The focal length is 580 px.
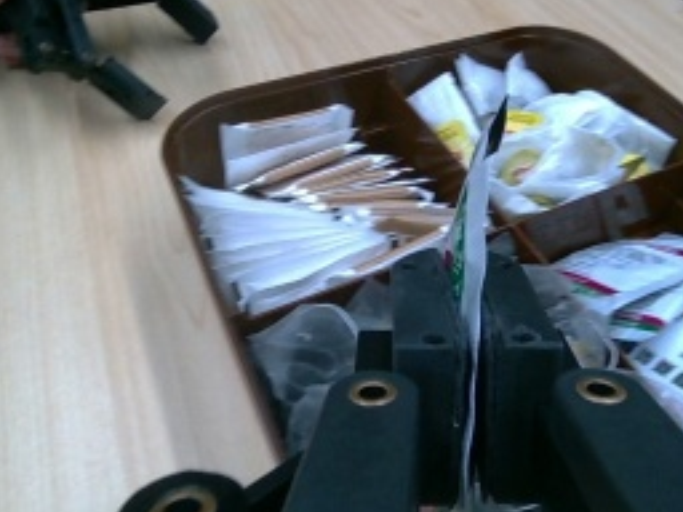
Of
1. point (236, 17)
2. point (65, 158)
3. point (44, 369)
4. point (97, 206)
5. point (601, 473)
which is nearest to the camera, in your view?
point (601, 473)

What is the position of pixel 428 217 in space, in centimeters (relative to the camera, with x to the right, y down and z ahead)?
(3.8, -1.7, 24.9)

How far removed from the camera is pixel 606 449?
5.8 cm

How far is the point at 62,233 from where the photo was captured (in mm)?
322

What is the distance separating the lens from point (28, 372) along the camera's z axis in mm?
270

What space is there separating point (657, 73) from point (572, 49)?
0.133 metres

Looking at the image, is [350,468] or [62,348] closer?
[350,468]

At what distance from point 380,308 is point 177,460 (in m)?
0.102

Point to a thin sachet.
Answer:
[468,222]

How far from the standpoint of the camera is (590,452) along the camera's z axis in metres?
0.059

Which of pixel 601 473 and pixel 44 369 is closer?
pixel 601 473

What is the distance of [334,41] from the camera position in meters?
0.443

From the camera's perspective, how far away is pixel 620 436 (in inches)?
2.36

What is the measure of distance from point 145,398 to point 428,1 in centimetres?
39.1

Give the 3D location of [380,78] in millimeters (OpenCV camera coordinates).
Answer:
(22, -98, 318)

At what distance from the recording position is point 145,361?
0.271 metres

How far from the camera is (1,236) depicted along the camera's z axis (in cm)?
32.1

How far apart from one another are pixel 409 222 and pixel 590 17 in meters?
0.347
